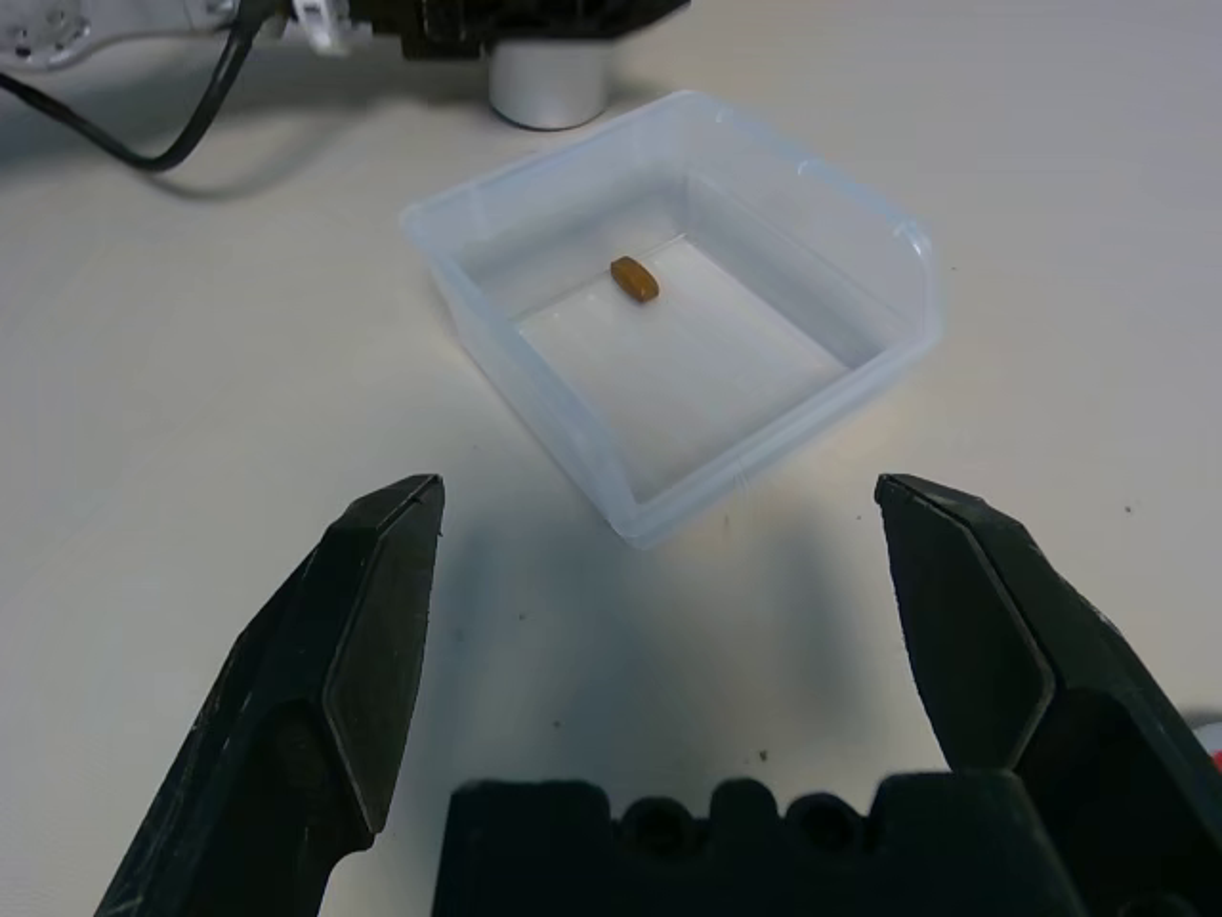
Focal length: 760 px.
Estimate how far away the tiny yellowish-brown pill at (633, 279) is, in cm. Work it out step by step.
True span ~ 1.7 cm
Edge pixels: (615, 261), (654, 300)
Apparent span = sqrt((654 - 615)**2 + (300 - 261)**2) = 55 px
Distance from the camera = focal length * true span / apparent span = 760 * 1.7 / 55 = 23.5 cm
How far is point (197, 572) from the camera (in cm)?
18.6
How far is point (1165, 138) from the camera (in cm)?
26.7
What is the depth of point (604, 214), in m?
0.240
